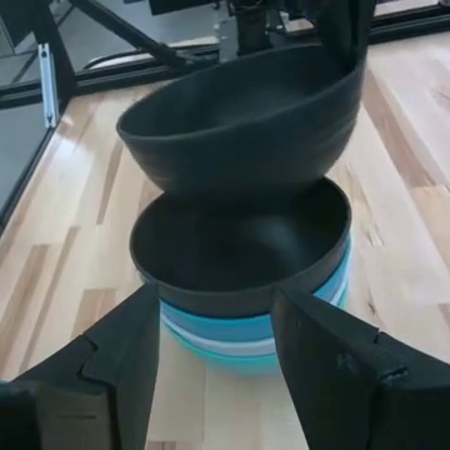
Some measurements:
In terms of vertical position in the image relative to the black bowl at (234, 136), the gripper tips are further down.
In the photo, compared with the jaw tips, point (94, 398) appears lower.
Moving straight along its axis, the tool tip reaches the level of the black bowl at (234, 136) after 0.10 metres.
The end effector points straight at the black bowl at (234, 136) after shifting 0.02 metres right and 0.03 metres up.
